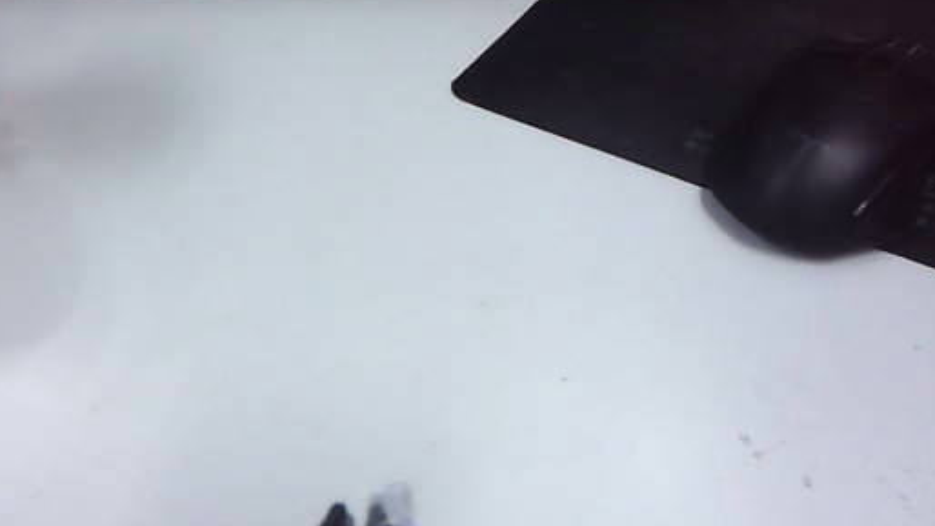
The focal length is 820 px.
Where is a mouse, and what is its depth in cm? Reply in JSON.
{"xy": [819, 166], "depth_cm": 26.3}
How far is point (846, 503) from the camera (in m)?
0.208
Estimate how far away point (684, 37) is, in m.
0.361
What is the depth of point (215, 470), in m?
0.218
